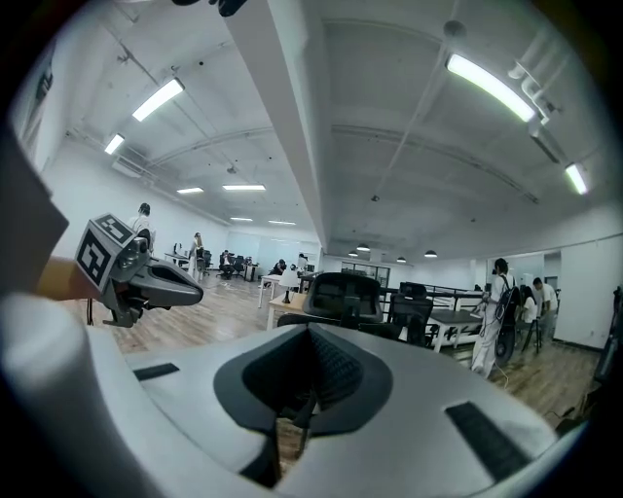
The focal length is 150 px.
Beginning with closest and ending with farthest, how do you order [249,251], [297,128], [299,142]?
[297,128] < [299,142] < [249,251]

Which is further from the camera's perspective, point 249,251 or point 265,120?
point 249,251

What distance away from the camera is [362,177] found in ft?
10.59

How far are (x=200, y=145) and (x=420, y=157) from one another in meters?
4.62

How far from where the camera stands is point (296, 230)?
19.835 ft

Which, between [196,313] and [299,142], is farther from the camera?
[196,313]

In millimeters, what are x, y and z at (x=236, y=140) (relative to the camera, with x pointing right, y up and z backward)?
(-1508, 2136, -2350)

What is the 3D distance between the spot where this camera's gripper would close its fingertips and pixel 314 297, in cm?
50.9

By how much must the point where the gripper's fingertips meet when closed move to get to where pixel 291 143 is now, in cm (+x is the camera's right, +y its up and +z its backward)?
(-15.5, 88.8, -92.0)

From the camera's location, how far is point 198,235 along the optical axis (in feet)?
13.81

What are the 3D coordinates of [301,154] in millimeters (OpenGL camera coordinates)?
(-91, 813, -1148)

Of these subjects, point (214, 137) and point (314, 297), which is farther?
point (214, 137)

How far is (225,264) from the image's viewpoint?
228.54 inches

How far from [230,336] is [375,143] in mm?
3961

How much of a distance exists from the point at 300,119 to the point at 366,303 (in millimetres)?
1163

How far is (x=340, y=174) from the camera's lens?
10.751 feet

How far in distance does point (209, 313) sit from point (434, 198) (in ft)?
19.98

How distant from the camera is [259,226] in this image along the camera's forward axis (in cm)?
617.8

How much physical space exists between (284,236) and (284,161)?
10.654ft

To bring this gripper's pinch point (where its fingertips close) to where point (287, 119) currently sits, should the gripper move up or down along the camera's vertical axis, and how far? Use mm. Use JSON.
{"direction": "up", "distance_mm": 922}

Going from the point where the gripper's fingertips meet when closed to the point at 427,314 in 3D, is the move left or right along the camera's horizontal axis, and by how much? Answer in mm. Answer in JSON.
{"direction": "right", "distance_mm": 1246}

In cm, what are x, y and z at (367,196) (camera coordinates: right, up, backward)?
(164.3, 149.2, -404.1)

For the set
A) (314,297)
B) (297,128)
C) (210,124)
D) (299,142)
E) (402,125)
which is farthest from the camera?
(210,124)

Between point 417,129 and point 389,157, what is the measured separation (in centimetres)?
86.1

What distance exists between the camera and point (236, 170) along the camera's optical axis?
2655 millimetres

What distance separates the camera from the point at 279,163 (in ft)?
11.10

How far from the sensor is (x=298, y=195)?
492.7 centimetres
